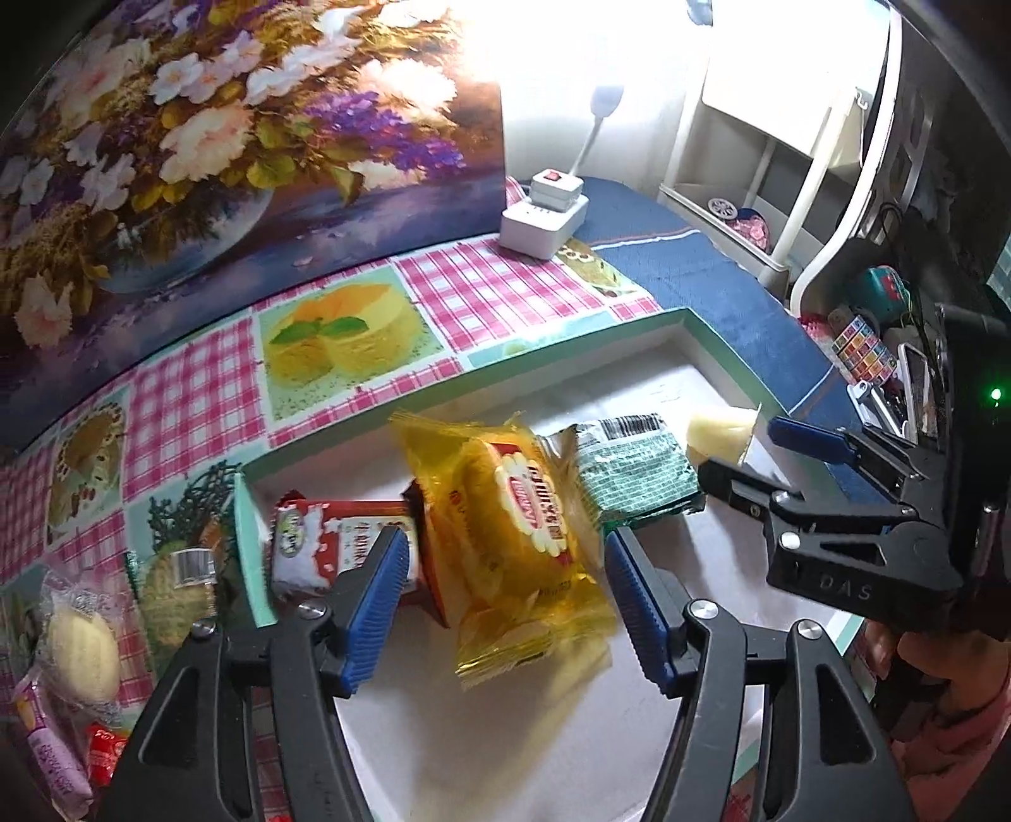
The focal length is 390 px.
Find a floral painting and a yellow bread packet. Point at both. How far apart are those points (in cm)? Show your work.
Floral painting: pixel (208, 209), depth ~ 18.7 cm
Yellow bread packet: pixel (503, 546), depth ~ 12.7 cm
Gap across the image ~ 29.8 cm
Depth gap = 18.7 - 12.7 = 6.0 cm
Distance = sqrt(gap across the image**2 + depth gap**2) = sqrt(29.8**2 + 6.0**2) = 30.4 cm
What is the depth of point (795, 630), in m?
0.059
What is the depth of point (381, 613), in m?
0.082
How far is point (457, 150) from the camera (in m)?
0.255
